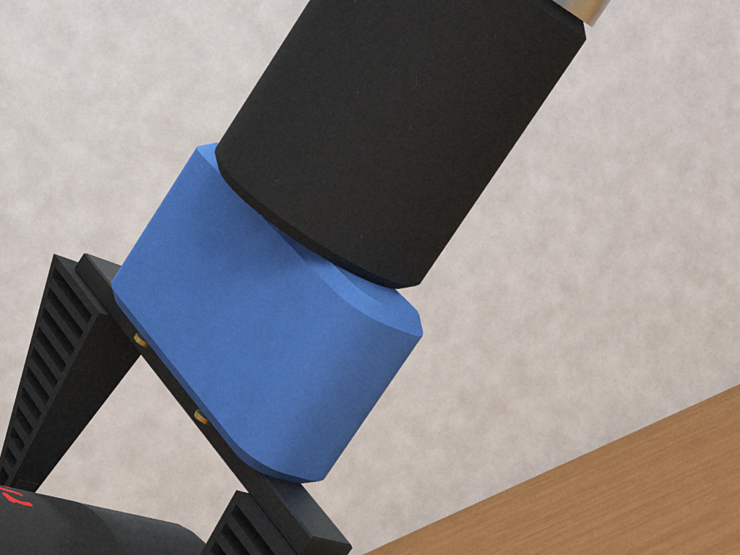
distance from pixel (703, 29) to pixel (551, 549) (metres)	1.4
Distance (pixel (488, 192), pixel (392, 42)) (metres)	3.5
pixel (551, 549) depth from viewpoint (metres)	3.4
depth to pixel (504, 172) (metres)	3.8
